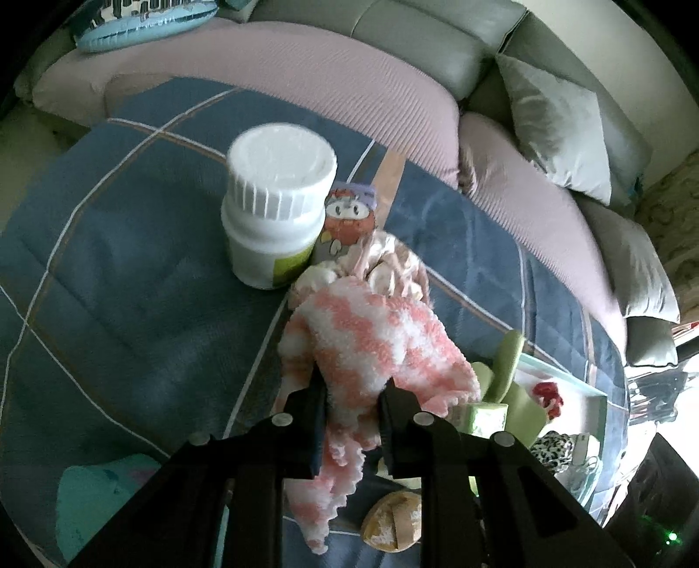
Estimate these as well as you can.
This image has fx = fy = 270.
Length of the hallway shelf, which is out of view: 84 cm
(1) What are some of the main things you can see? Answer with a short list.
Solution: White bottle, fuzzy cloth, cartoon packet, tablecloth, sofa, cushions
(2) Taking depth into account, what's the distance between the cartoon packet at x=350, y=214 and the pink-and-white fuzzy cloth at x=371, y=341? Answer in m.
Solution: 0.118 metres
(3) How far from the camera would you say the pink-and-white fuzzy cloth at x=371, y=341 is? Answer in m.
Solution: 0.099 metres
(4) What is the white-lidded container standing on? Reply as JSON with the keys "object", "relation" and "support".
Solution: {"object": "white-lidded container", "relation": "on", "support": "blue checked tablecloth"}
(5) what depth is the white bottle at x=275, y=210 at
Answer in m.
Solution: 0.105 metres
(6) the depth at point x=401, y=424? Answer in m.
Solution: 0.078 metres
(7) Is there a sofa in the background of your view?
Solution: Yes, there is a sofa behind the table.
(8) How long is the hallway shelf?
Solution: 84 cm
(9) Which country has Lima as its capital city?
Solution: Peru
